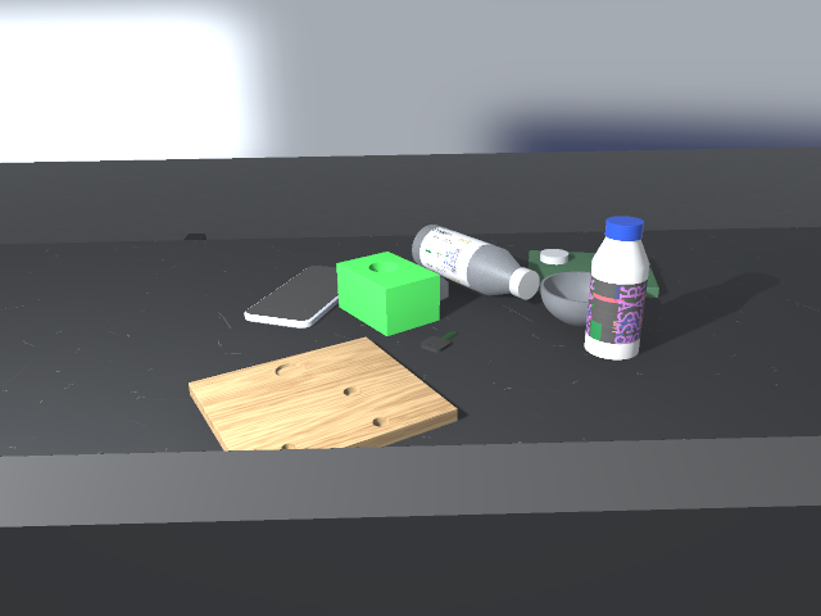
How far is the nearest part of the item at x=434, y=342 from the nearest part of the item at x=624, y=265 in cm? 12 centimetres
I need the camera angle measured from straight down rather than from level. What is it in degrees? 67 degrees
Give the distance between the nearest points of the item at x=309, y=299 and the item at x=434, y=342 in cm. 11 centimetres
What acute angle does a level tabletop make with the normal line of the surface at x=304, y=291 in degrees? 90 degrees
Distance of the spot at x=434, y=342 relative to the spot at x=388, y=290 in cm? 6 centimetres
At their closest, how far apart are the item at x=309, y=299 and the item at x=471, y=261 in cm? 6 centimetres
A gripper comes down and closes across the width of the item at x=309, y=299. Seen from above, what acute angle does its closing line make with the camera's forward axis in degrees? 71 degrees
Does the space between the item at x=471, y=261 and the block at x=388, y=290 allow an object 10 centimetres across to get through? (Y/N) N
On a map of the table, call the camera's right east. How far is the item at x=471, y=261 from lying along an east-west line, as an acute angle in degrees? 54 degrees
